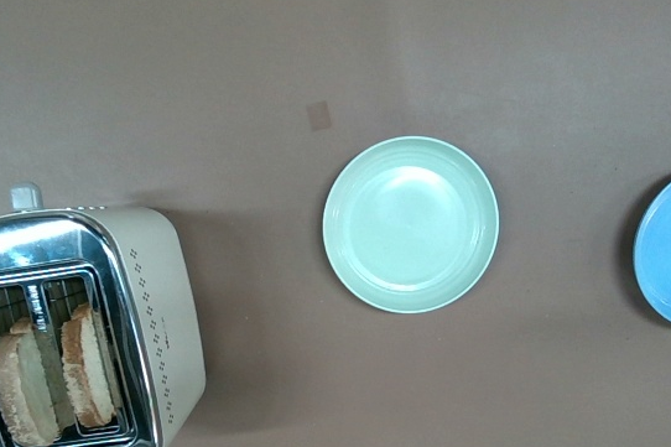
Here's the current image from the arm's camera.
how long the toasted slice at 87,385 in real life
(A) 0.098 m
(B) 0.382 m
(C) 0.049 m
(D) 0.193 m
A
